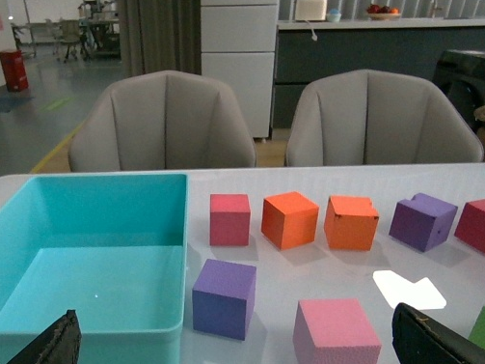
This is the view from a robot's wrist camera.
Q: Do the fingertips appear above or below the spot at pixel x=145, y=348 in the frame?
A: above
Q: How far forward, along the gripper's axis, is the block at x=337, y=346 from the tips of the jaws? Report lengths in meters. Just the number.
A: 0.160
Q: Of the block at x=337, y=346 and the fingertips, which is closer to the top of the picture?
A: the fingertips
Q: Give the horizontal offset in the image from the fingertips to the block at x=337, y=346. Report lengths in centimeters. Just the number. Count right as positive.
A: 12.0
